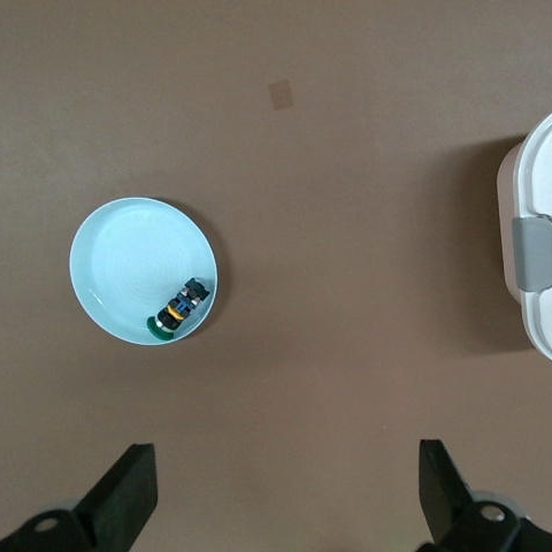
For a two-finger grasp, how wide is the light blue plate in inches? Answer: 7.4 inches.
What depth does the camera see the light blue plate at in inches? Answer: 22.0 inches.
